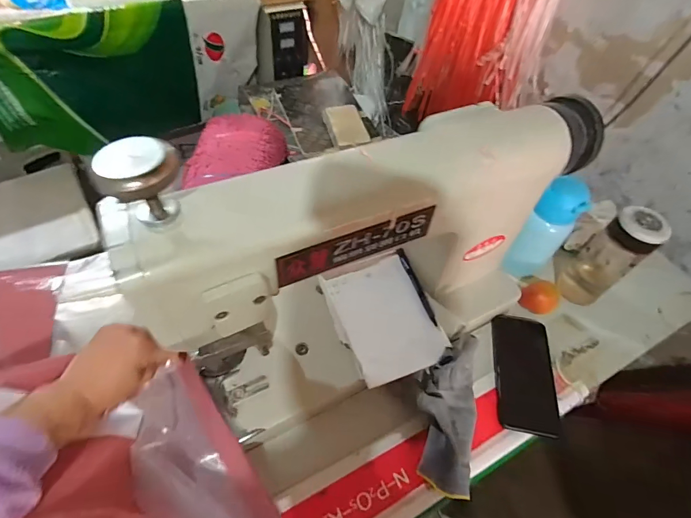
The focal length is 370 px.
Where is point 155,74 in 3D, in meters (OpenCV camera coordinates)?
(-0.698, -0.679, 1.365)

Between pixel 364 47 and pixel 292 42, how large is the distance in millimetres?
281

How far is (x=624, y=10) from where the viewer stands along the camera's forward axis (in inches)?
27.23

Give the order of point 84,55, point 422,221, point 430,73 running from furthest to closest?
point 84,55 → point 430,73 → point 422,221

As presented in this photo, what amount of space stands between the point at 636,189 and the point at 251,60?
4.531ft

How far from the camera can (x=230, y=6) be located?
1.273 metres

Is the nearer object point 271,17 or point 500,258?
point 500,258

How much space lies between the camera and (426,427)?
46.8 centimetres

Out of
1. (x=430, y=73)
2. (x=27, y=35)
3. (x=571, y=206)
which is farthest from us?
(x=27, y=35)

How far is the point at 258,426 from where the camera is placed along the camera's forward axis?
0.427 m

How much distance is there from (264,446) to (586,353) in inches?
18.62

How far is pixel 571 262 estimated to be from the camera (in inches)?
24.15

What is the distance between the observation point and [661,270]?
0.629m

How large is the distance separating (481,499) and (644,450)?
1.337ft

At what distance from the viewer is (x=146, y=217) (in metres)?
0.283

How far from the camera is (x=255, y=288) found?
0.312 meters

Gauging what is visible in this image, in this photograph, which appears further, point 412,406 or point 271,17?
point 271,17

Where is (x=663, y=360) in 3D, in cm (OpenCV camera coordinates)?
(72.0, 22.9, 84.0)

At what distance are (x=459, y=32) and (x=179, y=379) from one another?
2.872 feet

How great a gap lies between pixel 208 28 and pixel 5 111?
2.390ft

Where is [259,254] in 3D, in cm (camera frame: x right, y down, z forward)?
(-6.8, -0.3, 29.5)

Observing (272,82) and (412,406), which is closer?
(412,406)

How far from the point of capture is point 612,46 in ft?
2.407
